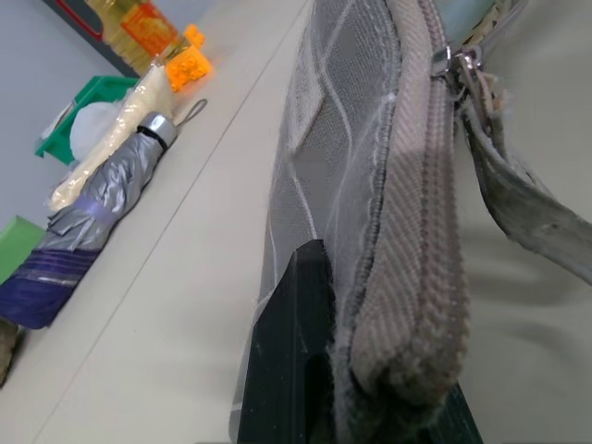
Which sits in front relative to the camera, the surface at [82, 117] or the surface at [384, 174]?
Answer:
the surface at [384, 174]
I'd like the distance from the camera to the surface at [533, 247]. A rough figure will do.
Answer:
9 cm
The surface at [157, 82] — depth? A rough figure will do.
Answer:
41 cm
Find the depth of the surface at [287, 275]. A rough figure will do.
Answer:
8 cm
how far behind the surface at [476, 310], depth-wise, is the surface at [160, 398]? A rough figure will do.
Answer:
7 cm
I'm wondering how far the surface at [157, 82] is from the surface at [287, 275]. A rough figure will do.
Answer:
41 cm
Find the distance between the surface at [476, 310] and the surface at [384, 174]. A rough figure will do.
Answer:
8 cm
